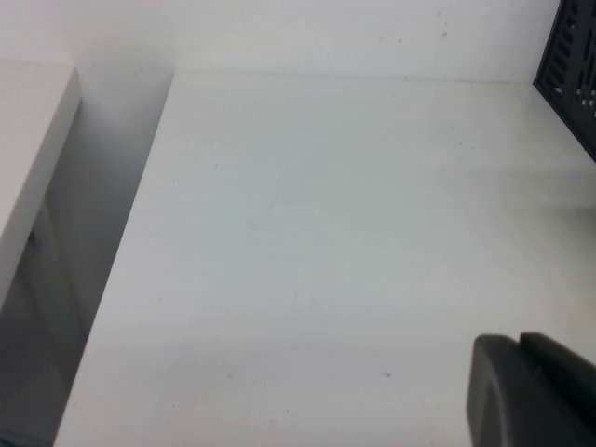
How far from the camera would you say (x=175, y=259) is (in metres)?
0.367

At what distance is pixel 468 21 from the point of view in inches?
21.81

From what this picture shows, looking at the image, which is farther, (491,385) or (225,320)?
(225,320)

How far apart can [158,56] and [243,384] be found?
386mm

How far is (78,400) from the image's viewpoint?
286mm

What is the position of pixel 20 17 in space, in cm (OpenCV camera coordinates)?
(-26.0, -20.4, 53.8)

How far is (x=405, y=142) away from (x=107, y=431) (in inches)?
13.36

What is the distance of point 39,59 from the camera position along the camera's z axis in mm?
566

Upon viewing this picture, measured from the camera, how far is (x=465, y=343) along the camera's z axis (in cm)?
32.8

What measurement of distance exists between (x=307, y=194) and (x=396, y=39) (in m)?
0.229

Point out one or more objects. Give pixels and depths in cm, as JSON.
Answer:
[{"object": "stand", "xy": [573, 65], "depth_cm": 51.8}]

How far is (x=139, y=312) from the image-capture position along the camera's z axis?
331 mm

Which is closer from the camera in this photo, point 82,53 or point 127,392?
point 127,392

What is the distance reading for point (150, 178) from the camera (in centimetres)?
43.4

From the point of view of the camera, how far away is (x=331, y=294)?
0.352 m

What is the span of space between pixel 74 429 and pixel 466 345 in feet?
0.703

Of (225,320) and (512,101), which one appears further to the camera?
(512,101)

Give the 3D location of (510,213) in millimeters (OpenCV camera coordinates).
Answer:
(162, -13, 424)
